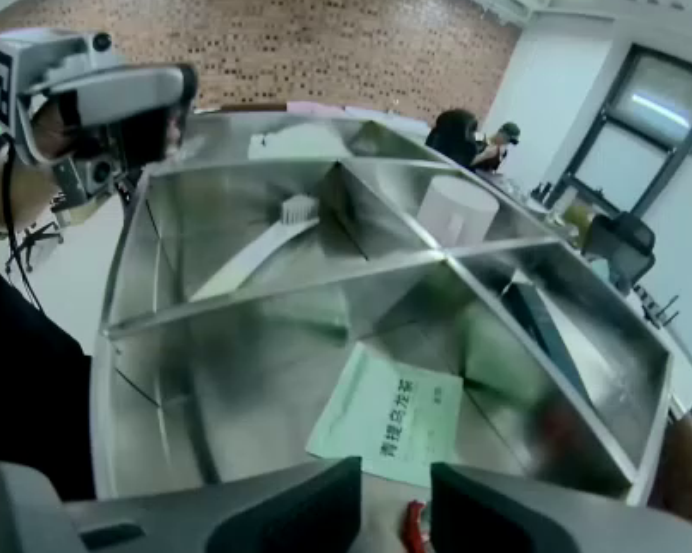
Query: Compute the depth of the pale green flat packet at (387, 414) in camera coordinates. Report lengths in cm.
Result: 15 cm
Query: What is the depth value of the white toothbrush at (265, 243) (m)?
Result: 0.26 m
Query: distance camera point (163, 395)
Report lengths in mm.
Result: 145 mm
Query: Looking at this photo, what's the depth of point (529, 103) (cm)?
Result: 212 cm
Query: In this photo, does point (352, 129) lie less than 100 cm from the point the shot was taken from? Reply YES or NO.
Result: YES
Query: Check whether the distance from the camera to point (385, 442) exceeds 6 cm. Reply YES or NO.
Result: YES
